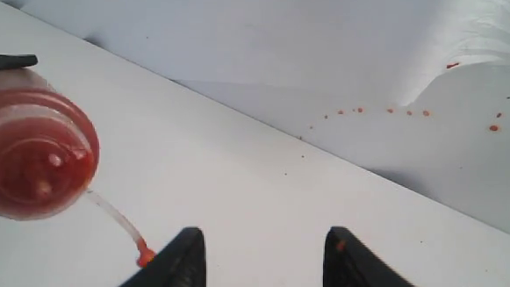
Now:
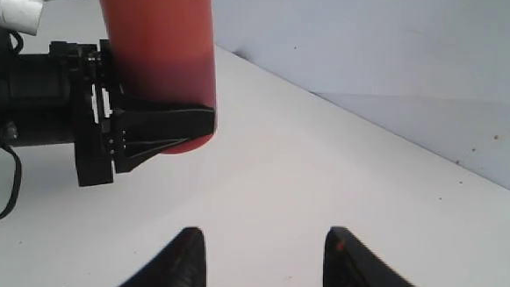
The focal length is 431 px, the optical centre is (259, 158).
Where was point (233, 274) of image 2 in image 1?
[98, 279]
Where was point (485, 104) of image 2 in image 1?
[315, 89]
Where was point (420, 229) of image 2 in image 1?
[268, 205]
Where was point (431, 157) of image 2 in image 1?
[279, 135]
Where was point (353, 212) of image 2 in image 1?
[211, 199]
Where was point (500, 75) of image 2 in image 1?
[323, 65]
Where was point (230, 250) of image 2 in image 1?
[94, 257]
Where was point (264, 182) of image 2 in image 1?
[125, 182]
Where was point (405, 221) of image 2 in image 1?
[256, 200]
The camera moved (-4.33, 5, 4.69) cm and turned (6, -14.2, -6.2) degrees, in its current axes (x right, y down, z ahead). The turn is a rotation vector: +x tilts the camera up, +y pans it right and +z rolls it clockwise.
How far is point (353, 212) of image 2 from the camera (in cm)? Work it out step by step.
Same point in image 1: (211, 199)
Lens distortion: small
Corrected for the turn = (211, 199) rotated by (-6, 14.2, 6.2) degrees = (312, 246)
Parallax in x = 312 - 353 = -41 px
Pixels from centre = 312 - 259 = 53 px
Depth = (focal length · move right - pixels from centre · move ahead) / parallax = (431 · (-4.33) - 53 · 4.69) / (-41) = (-1866.23 - 248.57) / (-41) = -2114.8 / (-41) = 51.6 cm
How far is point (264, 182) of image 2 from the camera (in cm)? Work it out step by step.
Same point in image 1: (125, 182)
Lens distortion: small
Corrected for the turn = (125, 182) rotated by (-6, 14.2, 6.2) degrees = (231, 217)
Parallax in y = 217 - 182 = 35 px
Pixels from centre = 217 - 158 = 59 px
Depth = (focal length · move down - pixels from centre · move ahead) / parallax = (431 · 5 - 59 · 4.69) / 35 = (2155 - 276.71) / 35 = 1878.29 / 35 = 53.7 cm
